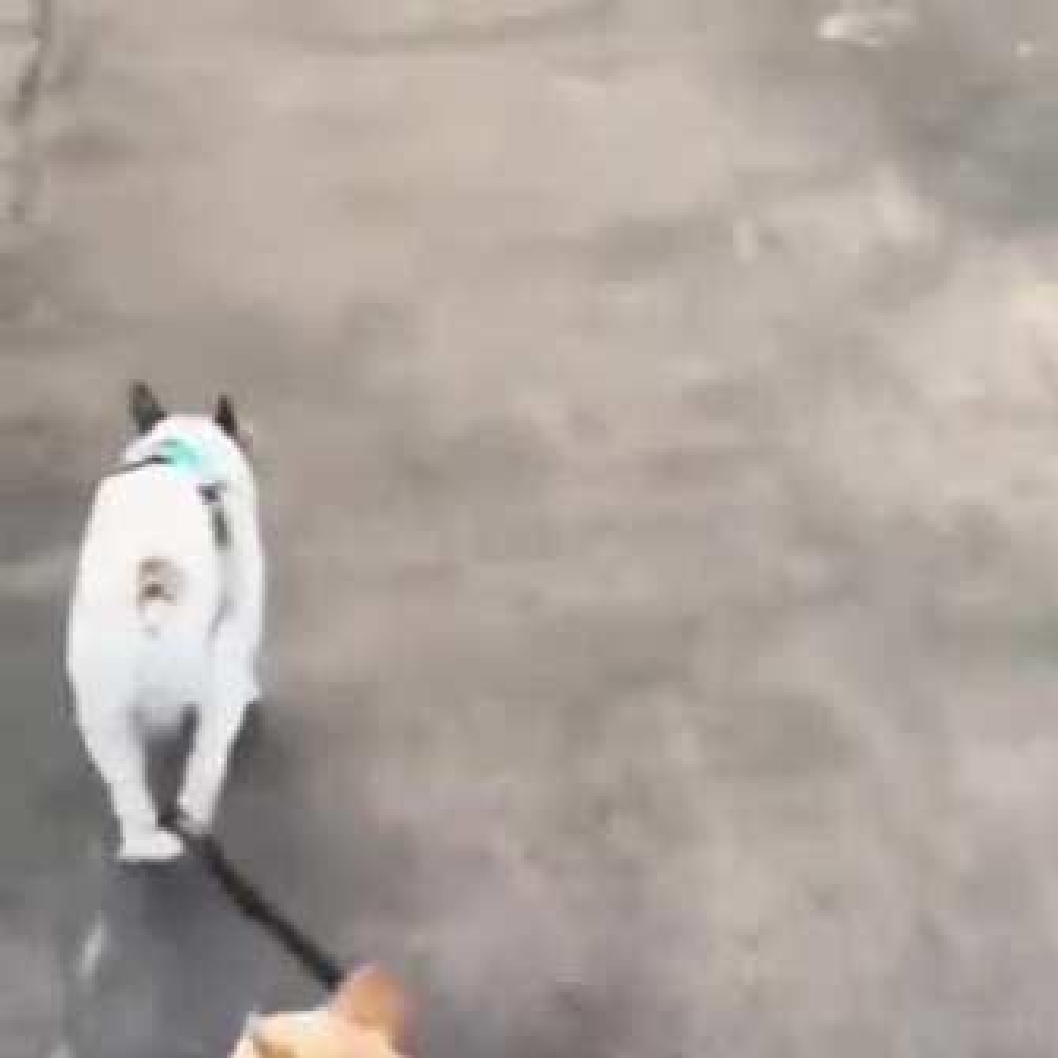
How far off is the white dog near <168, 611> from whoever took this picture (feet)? Approx. 12.7 ft
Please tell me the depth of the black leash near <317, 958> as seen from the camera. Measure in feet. Approx. 12.0 ft
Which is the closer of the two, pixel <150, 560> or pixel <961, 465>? Pixel <150, 560>
